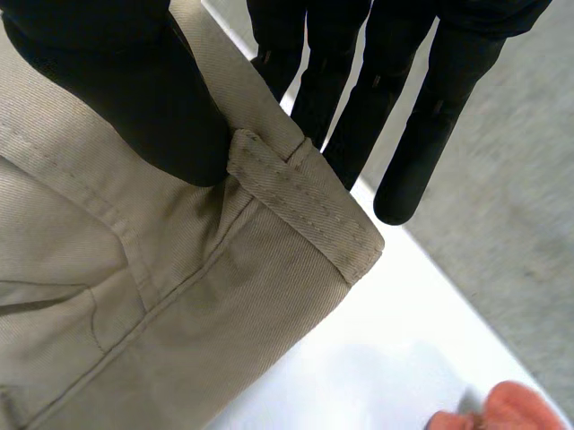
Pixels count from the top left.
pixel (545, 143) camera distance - 50 centimeters
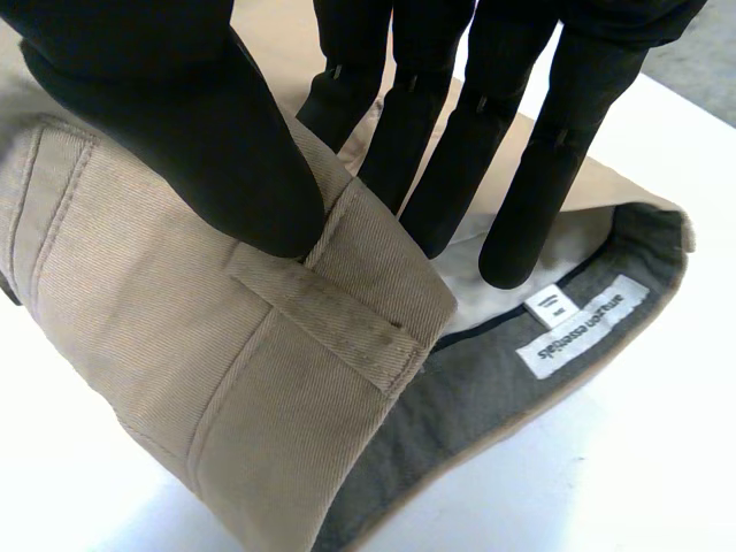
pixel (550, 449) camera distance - 19 centimeters
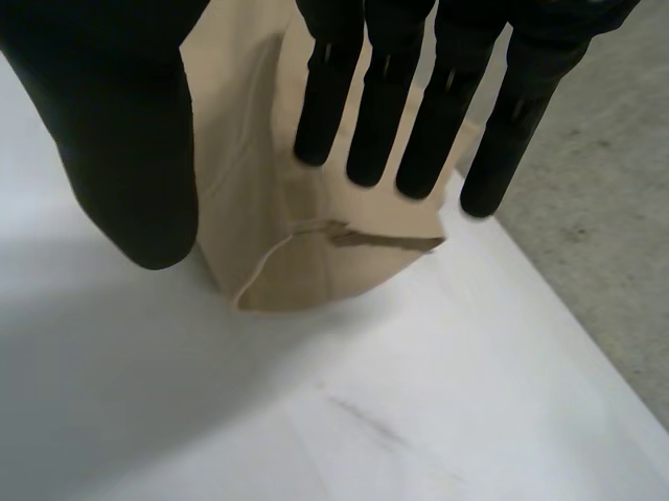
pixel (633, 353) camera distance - 54 centimeters
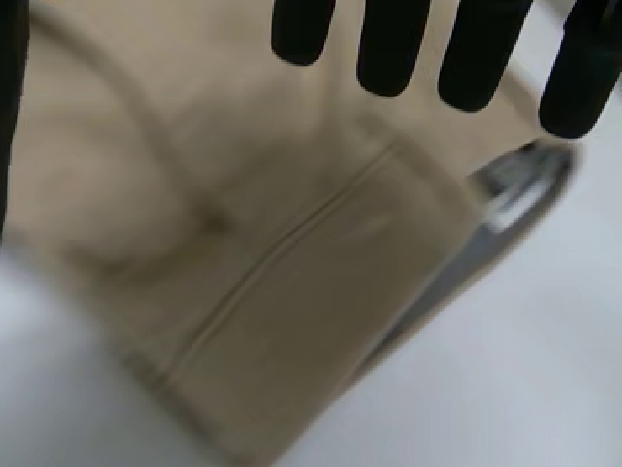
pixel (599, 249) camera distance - 41 centimeters
